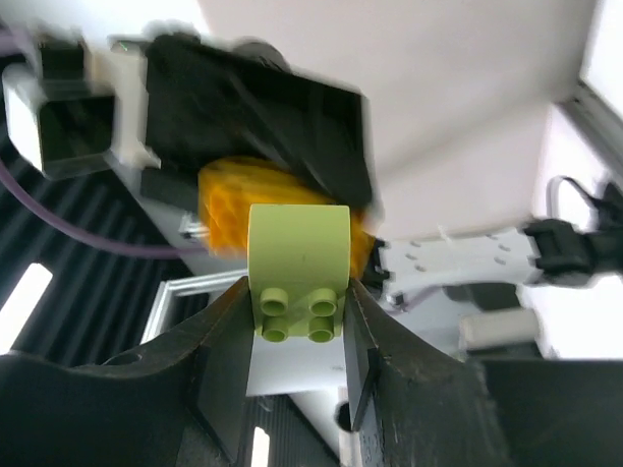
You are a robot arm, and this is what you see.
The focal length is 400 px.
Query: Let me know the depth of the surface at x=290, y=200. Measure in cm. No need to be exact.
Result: 16 cm.
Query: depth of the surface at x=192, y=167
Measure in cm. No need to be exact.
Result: 20 cm.
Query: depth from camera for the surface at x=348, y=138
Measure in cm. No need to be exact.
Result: 18 cm.
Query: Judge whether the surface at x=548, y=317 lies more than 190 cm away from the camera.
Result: Nope.
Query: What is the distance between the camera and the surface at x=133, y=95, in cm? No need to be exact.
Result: 20 cm.
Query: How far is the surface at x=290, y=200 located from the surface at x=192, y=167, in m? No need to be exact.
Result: 0.07 m.
